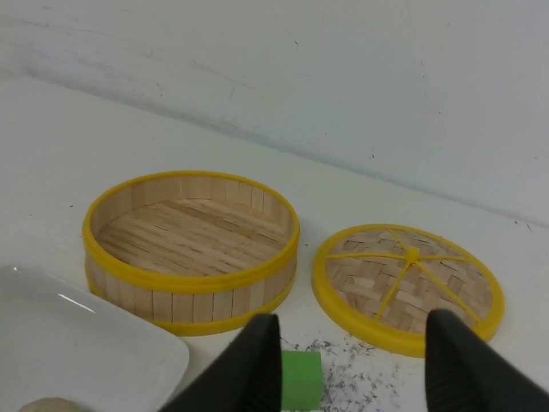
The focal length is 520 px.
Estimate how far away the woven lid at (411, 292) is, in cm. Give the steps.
Actual span ~ 21.1 cm
Edges: (316, 258), (497, 323)
Apparent span = sqrt((497 - 316)**2 + (323 - 258)**2) = 192 px
Depth = focal length * actual span / apparent span = 520 * 21.1 / 192 = 57.1 cm
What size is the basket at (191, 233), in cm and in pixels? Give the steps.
Actual span ~ 20.2 cm
Edges: (86, 253), (296, 253)
Apparent span = 296 - 86 = 210 px
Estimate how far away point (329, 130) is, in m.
0.843
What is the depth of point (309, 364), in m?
0.445
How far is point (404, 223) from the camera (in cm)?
73.5
